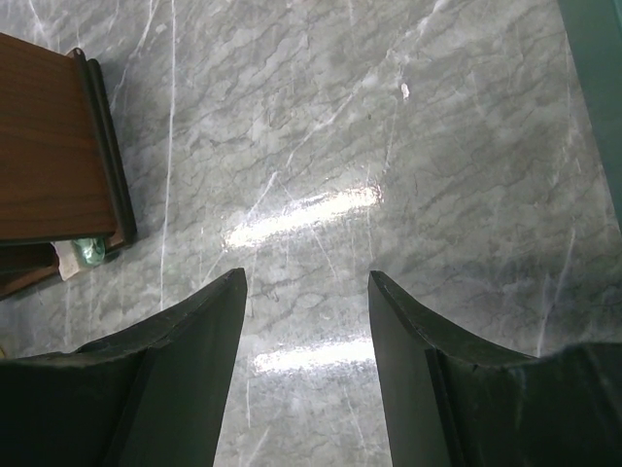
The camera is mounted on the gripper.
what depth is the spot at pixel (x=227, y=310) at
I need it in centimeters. Approximately 12.1 centimeters.
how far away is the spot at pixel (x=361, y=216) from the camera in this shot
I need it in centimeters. Approximately 20.2 centimeters.
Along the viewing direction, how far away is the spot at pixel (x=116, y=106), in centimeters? Approximately 27.6 centimeters.
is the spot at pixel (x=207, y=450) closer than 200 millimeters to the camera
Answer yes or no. Yes.
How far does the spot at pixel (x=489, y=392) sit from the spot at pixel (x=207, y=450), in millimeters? Approximately 83 millimeters.
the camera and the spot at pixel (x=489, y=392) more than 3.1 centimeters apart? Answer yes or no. Yes.
